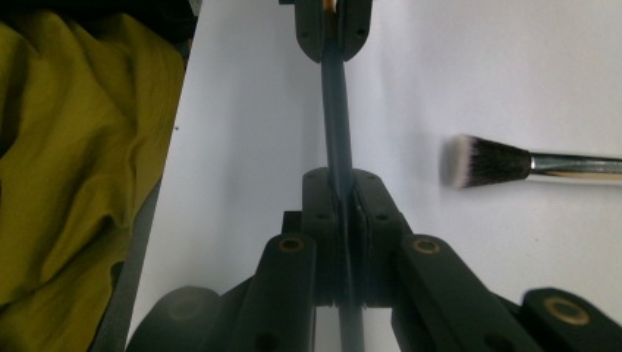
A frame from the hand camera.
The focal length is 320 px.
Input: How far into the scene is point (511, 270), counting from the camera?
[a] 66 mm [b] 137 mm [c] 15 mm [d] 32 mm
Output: b
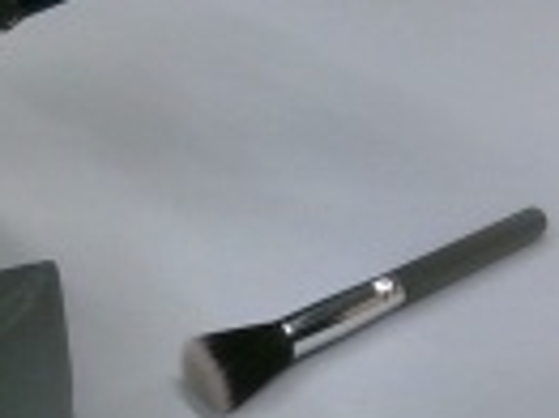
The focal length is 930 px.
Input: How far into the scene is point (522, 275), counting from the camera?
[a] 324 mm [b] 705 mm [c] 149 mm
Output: a
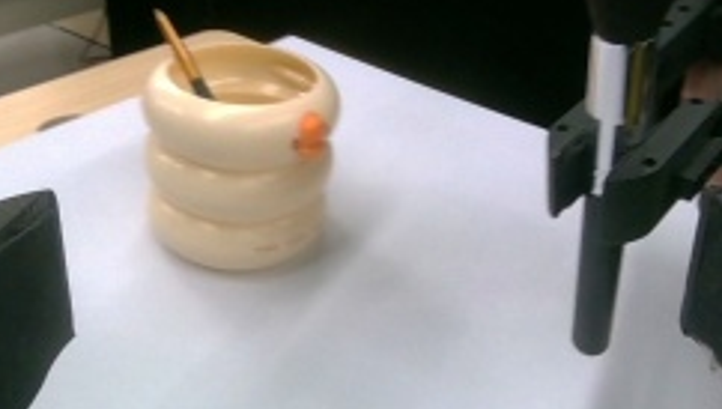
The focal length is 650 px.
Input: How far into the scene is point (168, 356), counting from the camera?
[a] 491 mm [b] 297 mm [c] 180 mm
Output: b
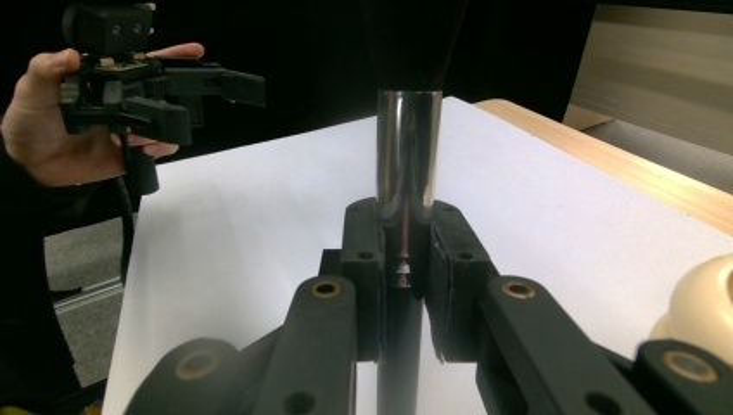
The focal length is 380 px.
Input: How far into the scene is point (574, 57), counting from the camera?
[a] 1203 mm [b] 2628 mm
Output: a
